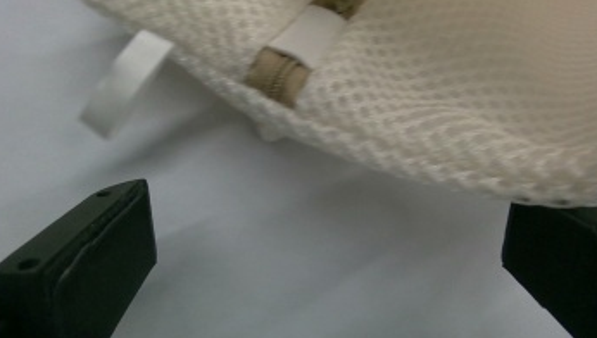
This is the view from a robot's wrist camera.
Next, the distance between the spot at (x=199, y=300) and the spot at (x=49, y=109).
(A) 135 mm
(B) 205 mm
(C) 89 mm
(C) 89 mm
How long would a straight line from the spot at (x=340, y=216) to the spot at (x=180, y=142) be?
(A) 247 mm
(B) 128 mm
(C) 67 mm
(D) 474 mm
(C) 67 mm
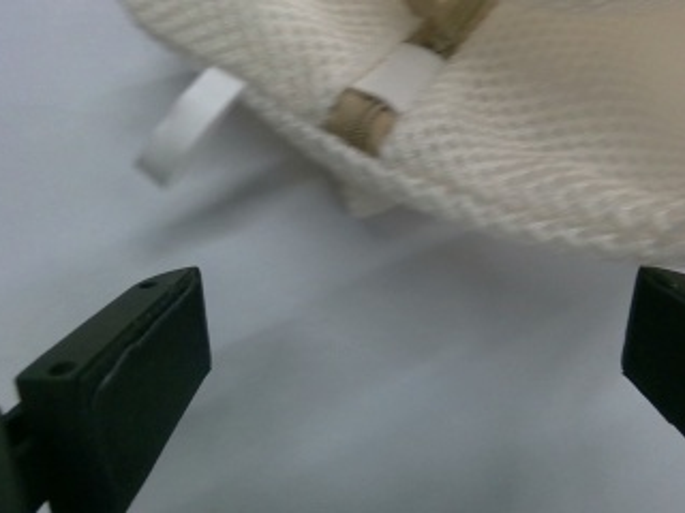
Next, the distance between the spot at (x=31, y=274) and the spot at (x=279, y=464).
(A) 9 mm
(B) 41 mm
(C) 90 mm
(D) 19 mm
(C) 90 mm
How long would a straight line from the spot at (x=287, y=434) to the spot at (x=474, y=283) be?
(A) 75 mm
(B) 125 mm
(A) 75 mm
